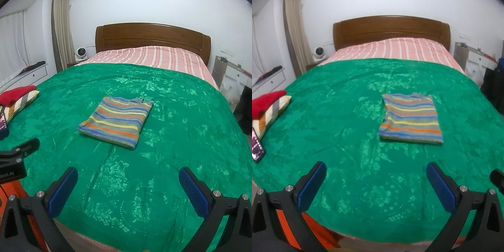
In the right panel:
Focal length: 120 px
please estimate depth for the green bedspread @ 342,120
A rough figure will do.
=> 16 in.
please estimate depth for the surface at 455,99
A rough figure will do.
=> 19 in.
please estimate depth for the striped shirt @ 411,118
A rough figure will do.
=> 14 in.
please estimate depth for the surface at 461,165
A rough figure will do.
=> 10 in.
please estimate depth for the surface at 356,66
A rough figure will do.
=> 34 in.
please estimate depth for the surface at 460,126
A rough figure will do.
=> 14 in.
